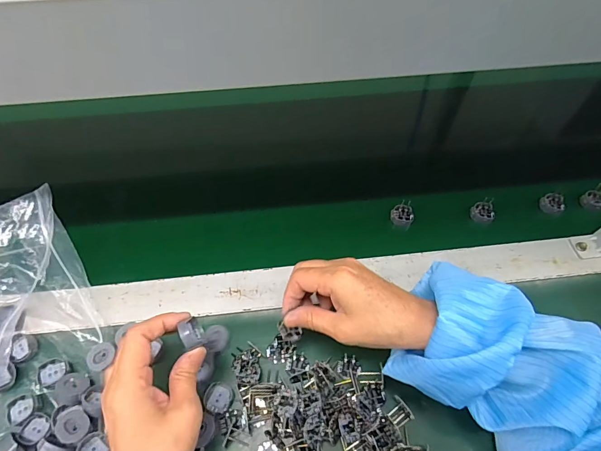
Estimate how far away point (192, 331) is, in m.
0.295
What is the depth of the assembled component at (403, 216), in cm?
47.1
